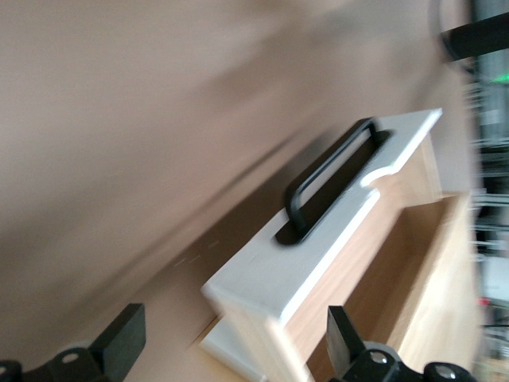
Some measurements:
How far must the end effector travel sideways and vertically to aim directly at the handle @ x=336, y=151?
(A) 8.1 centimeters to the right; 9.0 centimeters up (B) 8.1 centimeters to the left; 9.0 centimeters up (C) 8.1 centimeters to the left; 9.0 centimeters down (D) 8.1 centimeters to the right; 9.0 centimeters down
(A) 8.1 centimeters to the right; 9.0 centimeters up
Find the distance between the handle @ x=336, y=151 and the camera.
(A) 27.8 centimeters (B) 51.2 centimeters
(A) 27.8 centimeters
